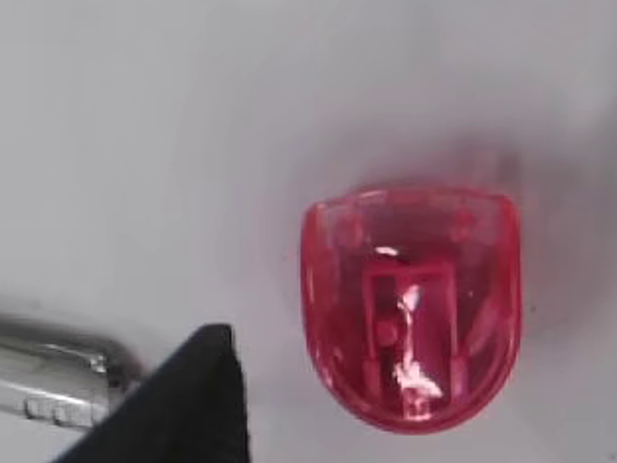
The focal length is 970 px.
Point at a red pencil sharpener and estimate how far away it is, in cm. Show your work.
Position in the image: (408, 270)
Endpoints: (411, 188), (411, 432)
Apparent size = 432 - 188 = 244 px
Physical size ~ 4.1 cm
Depth = focal length * physical size / apparent size = 970 * 4.1 / 244 = 16.3 cm
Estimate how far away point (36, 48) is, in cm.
16.5
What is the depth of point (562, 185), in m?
0.171
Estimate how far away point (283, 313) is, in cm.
17.8
